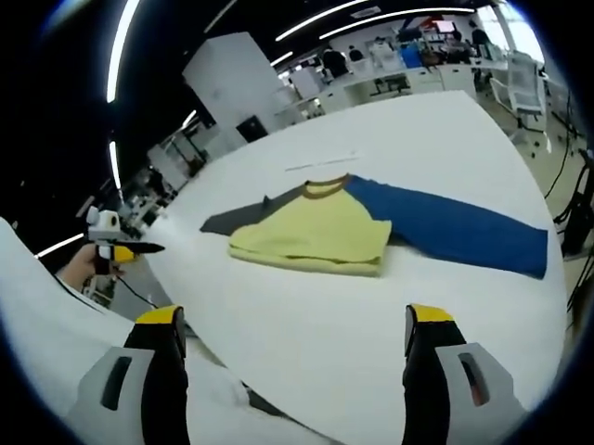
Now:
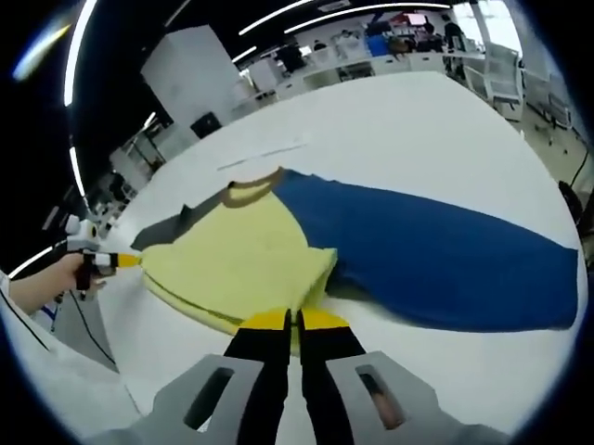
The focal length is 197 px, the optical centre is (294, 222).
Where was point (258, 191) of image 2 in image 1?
[332, 188]
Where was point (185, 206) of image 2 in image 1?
[266, 197]
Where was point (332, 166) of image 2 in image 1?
[383, 174]
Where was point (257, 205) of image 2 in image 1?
[333, 197]
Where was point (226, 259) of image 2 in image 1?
[317, 229]
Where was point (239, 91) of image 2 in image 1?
[282, 97]
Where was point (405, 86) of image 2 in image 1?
[435, 108]
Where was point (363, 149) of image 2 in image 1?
[403, 163]
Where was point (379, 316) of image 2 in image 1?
[414, 254]
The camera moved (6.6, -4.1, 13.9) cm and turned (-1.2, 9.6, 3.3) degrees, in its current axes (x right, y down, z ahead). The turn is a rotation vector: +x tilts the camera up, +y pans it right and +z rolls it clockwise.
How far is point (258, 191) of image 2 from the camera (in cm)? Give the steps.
Match in image 1: (332, 188)
Lens distortion: small
With the camera's turn undone = (332, 188) rotated by (1.2, -9.6, -3.3) degrees = (297, 183)
Disparity in x = 297 - 258 = 39 px
Pixels from centre = 297 - 294 = 3 px
Depth = (focal length * move right - pixels from centre * move ahead) / disparity = (197 * 6.6 - 3 * 13.9) / 39 = (1300.2 - 41.7) / 39 = 1258.5 / 39 = 32.3 cm
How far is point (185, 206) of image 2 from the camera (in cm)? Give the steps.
Match in image 1: (266, 197)
Lens distortion: too large to triangulate
Depth ≈ 39.5 cm
